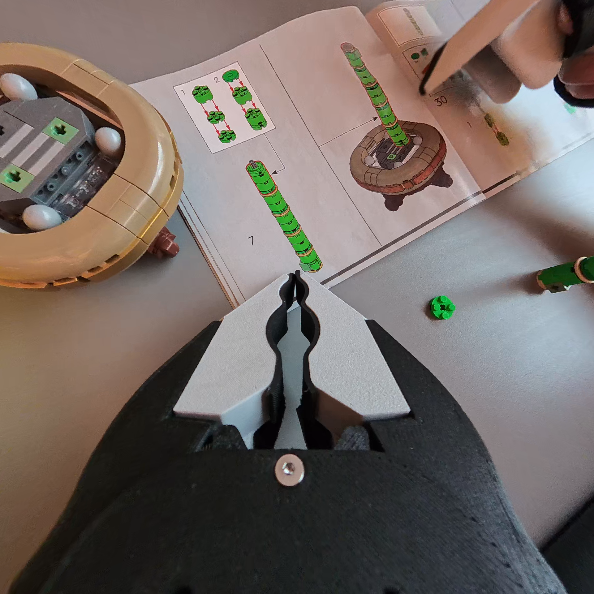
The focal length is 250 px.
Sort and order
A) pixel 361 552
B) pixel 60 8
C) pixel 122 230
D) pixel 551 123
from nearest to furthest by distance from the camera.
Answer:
pixel 361 552 → pixel 122 230 → pixel 60 8 → pixel 551 123

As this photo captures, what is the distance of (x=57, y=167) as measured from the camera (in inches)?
3.66

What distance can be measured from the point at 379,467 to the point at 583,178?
0.307 m

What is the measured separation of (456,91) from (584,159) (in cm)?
12.9

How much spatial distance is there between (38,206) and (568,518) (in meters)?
0.321

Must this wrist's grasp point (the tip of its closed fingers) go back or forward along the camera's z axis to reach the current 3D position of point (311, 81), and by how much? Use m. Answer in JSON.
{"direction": "forward", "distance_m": 0.028}

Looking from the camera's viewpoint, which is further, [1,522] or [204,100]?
[204,100]

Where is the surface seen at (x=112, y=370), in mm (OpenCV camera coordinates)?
(-98, 39, 132)

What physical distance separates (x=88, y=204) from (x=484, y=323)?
227mm

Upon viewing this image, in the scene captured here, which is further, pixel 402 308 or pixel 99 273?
pixel 402 308

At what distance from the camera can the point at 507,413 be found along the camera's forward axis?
0.162 metres

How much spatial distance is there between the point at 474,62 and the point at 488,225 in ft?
0.365

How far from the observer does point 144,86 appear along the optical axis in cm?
16.1

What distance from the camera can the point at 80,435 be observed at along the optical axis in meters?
0.124

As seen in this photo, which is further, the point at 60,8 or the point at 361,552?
the point at 60,8

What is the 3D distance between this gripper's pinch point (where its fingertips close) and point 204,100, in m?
0.133

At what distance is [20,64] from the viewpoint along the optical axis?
3.86 inches

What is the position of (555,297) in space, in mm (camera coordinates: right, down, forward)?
(191, 1, 184)

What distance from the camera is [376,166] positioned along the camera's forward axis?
0.177 m

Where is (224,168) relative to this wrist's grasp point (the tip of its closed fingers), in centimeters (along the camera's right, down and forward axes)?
(-4.6, -6.8, 0.8)

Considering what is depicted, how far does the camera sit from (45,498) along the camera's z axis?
0.386ft

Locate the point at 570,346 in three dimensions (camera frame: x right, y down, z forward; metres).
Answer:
(0.196, 0.036, 0.179)

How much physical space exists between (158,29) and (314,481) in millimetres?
269

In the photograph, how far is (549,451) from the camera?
0.162 metres

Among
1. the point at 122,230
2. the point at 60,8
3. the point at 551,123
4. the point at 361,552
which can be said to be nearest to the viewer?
the point at 361,552

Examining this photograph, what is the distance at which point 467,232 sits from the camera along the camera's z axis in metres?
0.182

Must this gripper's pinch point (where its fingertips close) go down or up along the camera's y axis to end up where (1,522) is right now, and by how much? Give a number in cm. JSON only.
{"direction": "down", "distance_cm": 11.7}
